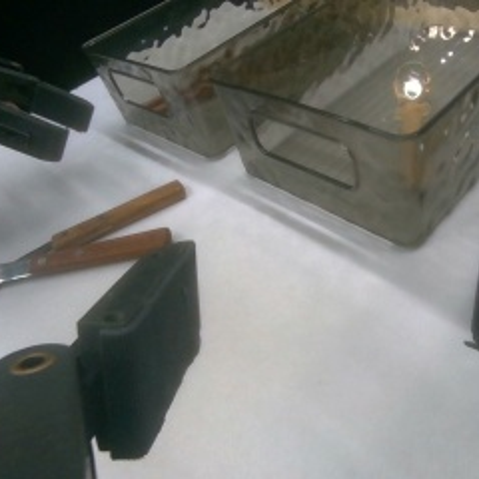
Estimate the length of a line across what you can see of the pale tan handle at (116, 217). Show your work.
Physical span ≈ 9.8 cm
Endpoints: (52, 247), (183, 188)
Apparent span = √((183 − 52)² + (247 − 188)²) = 144 px
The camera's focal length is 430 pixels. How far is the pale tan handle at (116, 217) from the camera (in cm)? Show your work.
Distance from the camera = focal length × physical span ÷ apparent span = 430 × 9.8 ÷ 144 = 29.3 cm
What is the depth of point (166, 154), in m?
0.368
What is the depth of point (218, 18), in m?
0.461
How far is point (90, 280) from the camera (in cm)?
28.3
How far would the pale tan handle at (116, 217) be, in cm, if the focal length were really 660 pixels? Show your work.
Distance from the camera = focal length × physical span ÷ apparent span = 660 × 9.8 ÷ 144 = 44.9 cm
